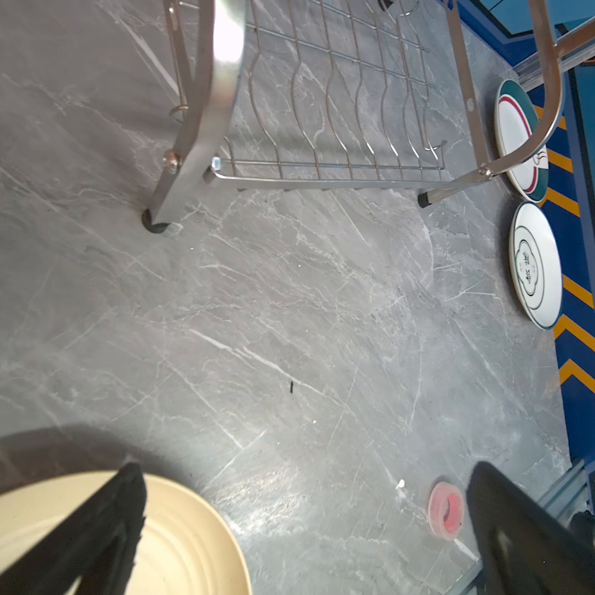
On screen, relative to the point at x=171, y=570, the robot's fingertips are higher.
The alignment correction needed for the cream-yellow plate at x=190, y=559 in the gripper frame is 0.074 m to the left and 0.148 m down.
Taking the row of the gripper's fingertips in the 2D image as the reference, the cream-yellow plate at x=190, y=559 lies below it.
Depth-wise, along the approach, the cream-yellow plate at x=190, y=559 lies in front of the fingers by 0.057 m.
